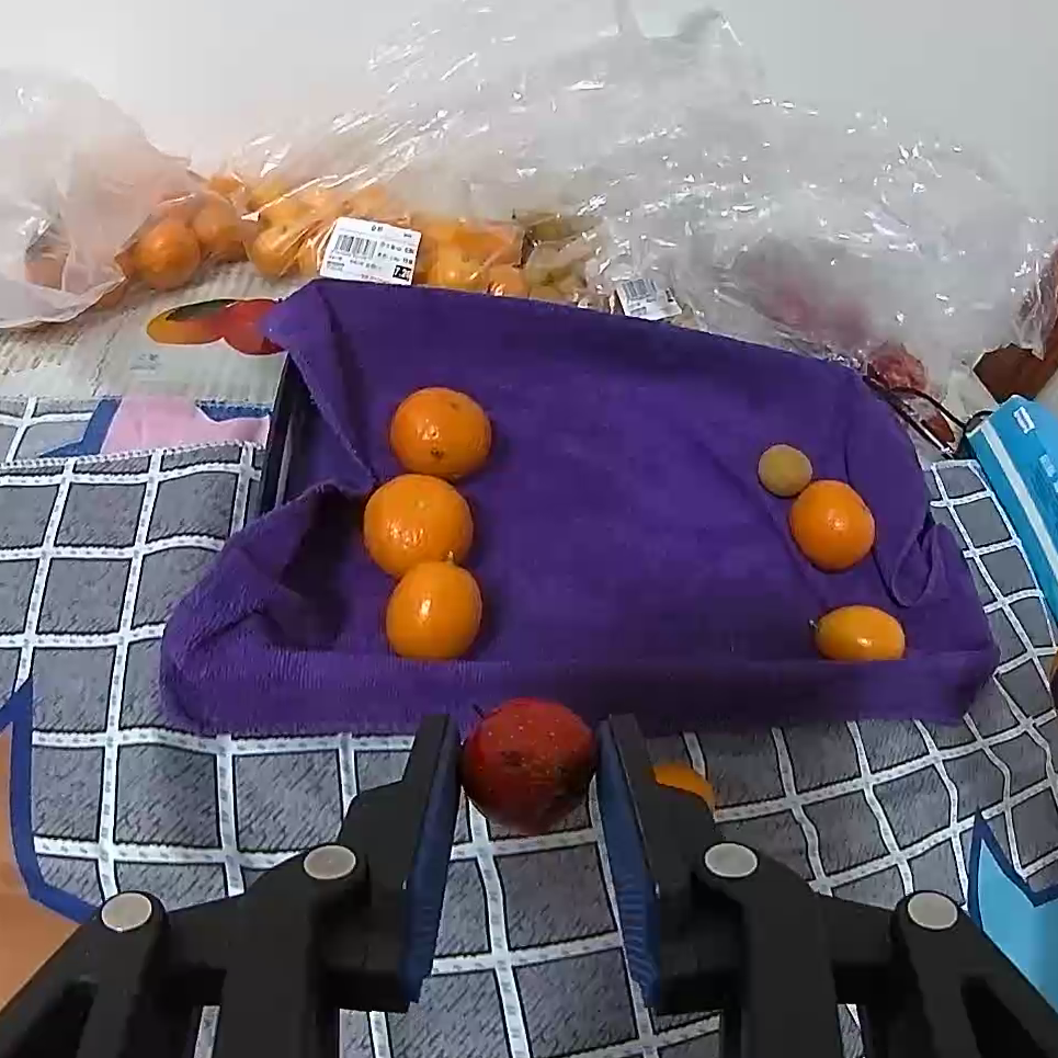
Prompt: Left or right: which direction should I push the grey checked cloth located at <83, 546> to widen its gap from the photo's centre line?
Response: left

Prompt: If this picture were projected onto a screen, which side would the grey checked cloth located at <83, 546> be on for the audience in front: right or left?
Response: left

